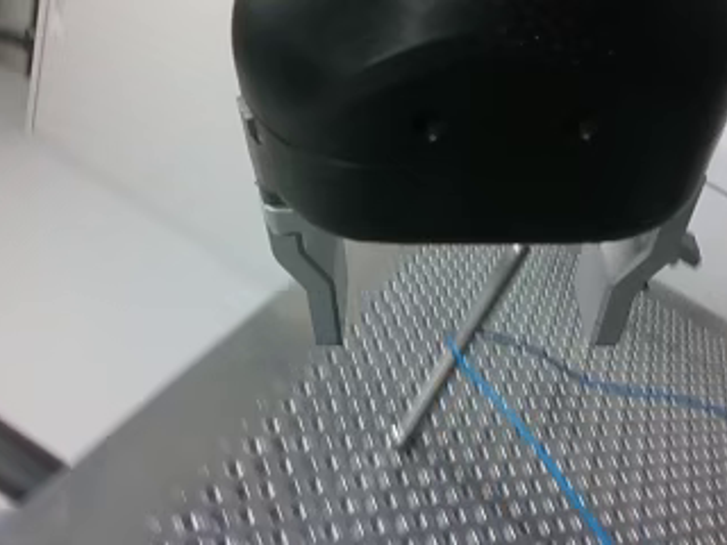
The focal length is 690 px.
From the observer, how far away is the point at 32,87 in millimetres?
1673

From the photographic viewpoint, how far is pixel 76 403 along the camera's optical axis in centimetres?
118.5

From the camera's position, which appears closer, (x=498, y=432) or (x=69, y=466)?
(x=69, y=466)

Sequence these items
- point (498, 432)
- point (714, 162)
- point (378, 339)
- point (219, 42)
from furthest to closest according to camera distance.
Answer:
point (219, 42)
point (714, 162)
point (378, 339)
point (498, 432)

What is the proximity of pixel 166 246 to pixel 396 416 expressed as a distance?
1.255 meters

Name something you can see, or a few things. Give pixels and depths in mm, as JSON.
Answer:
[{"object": "thin post", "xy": [425, 398], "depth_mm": 414}]

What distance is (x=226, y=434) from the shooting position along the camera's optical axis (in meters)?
0.390

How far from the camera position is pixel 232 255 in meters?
1.637

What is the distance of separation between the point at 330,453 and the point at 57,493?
0.144m

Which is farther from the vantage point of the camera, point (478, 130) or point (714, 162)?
point (714, 162)

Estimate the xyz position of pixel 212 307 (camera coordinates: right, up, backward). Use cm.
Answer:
(-32.2, -7.6, -150.6)

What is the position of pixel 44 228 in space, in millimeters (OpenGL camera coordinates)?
(-661, 91, -1499)

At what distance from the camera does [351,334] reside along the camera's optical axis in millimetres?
501

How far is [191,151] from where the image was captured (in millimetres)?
1567

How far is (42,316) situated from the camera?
1.311m

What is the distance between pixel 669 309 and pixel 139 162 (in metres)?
1.260

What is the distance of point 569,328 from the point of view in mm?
636

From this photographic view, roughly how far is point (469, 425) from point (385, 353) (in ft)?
0.263
